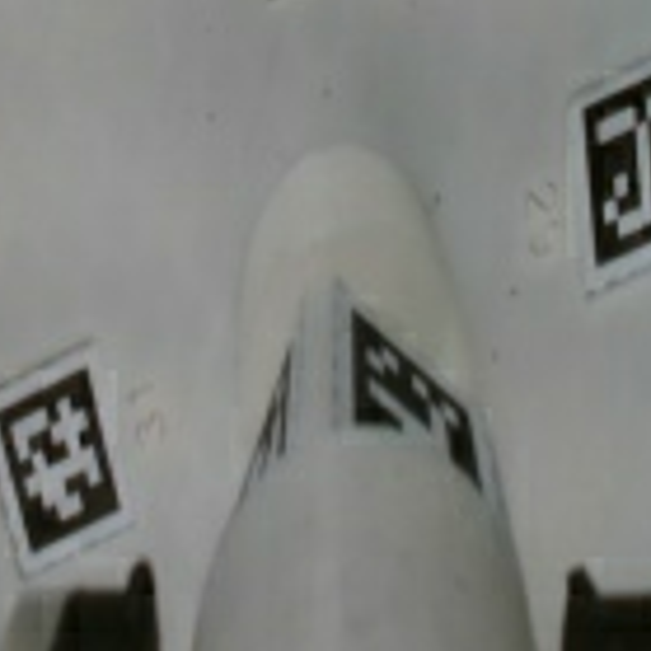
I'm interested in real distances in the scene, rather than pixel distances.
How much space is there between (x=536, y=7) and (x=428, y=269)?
0.036m

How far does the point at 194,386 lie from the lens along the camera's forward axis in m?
0.152

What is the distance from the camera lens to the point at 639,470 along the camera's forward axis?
0.165m

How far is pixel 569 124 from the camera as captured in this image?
147mm

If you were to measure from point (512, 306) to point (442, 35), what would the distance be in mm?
36

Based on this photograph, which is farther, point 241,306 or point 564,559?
point 564,559

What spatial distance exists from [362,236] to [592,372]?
0.190 feet

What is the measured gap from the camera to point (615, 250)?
15.4 cm

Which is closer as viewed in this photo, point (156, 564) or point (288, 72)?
point (288, 72)

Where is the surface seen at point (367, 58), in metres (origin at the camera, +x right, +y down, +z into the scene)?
(0.008, -0.029, 0.141)

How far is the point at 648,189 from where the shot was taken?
15.1 cm

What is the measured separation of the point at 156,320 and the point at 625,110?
0.316ft

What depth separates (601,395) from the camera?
0.526ft

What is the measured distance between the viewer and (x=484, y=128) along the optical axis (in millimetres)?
146

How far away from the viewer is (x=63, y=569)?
0.159 m

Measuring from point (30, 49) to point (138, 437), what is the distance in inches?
1.91

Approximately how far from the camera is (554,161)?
0.148m

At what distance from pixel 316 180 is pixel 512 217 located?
0.134 feet

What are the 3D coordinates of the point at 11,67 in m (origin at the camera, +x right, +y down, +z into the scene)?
(-0.058, -0.027, 0.135)

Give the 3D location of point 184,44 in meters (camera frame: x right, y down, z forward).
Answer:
(-0.026, -0.030, 0.137)
